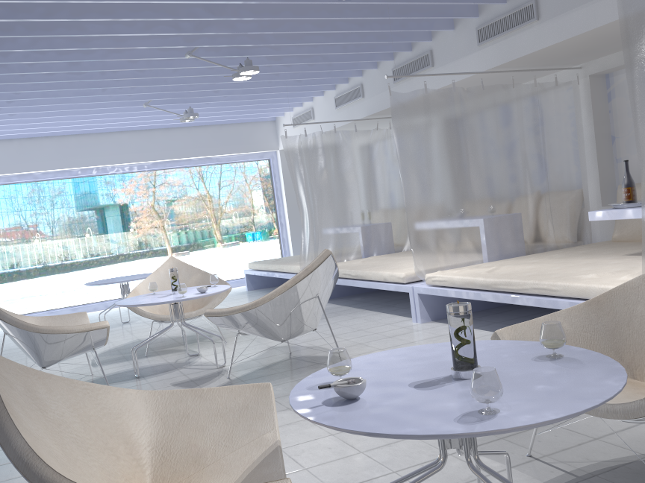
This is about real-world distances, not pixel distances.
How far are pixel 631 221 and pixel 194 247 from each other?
757 cm

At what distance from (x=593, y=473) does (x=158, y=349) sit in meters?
4.04

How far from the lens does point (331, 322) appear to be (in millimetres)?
5861

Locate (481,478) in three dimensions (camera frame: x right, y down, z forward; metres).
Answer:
(0.39, 0.58, 1.62)

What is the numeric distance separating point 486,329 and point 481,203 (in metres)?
1.30

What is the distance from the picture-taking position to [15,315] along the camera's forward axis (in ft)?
15.1

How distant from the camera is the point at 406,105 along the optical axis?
530 centimetres

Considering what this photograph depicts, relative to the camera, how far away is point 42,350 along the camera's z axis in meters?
4.13

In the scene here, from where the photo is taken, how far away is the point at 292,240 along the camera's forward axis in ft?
33.8

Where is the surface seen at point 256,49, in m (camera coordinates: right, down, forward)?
(-0.60, -1.73, 5.99)

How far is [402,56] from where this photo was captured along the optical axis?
22.4 ft

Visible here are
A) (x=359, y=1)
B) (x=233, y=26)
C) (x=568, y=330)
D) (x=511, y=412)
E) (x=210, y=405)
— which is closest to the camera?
(x=511, y=412)

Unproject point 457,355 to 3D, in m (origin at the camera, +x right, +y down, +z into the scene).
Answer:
(0.34, 0.29, 1.66)

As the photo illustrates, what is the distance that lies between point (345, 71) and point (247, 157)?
120 inches

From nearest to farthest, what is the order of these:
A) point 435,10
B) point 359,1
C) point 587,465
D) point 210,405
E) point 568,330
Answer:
point 210,405 → point 587,465 → point 568,330 → point 359,1 → point 435,10

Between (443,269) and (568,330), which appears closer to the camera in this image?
(568,330)

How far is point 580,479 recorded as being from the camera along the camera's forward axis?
2.21m

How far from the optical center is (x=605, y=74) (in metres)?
6.09

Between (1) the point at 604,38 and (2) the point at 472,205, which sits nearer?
(1) the point at 604,38

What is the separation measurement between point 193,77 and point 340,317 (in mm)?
2915

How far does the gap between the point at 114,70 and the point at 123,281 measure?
219 cm

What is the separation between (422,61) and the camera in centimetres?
652

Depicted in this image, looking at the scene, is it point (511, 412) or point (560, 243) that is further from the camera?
point (560, 243)
